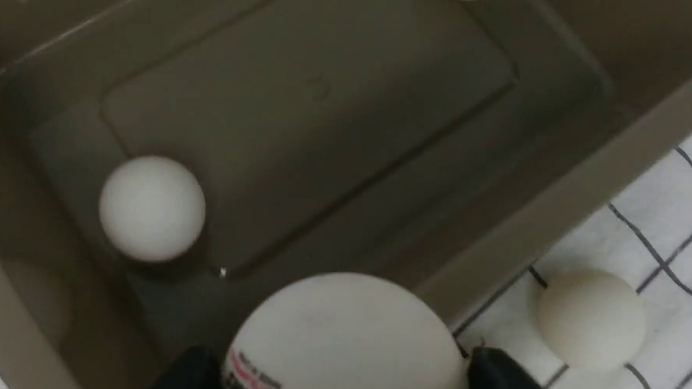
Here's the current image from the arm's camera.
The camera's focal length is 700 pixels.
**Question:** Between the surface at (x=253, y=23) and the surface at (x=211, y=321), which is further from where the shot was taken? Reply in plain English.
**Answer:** Of the pair the surface at (x=211, y=321) and the surface at (x=253, y=23), the one farther out is the surface at (x=253, y=23).

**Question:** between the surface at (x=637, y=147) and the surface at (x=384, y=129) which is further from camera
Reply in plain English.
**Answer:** In this photo, of the surface at (x=637, y=147) and the surface at (x=384, y=129), the more distant one is the surface at (x=384, y=129).

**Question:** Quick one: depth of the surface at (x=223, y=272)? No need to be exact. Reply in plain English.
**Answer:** In this image, the depth of the surface at (x=223, y=272) is roughly 286 mm.

